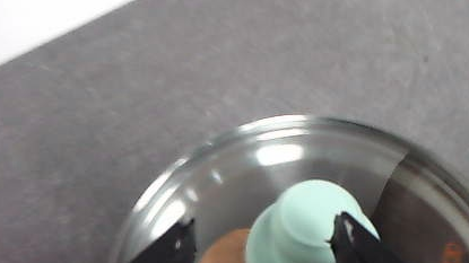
> How far are the fingers' ends from the round mint-green knob (inches)? A rough figure will do.
2
> The gripper tips — how far from the lid at [431, 217] (inches)? A rough figure will do.
5
